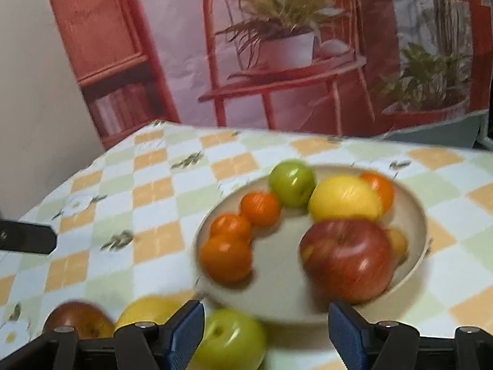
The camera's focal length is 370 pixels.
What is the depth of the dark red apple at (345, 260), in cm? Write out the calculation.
Physical size: about 6.0 cm
Opposite edges: (301, 260), (394, 260)
Size in the image = 394 - 301 = 93 px
Depth = focal length * physical size / size in the image = 370 * 6.0 / 93 = 23.9 cm
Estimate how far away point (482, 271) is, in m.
0.253
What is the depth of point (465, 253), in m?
0.274
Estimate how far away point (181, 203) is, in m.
0.426
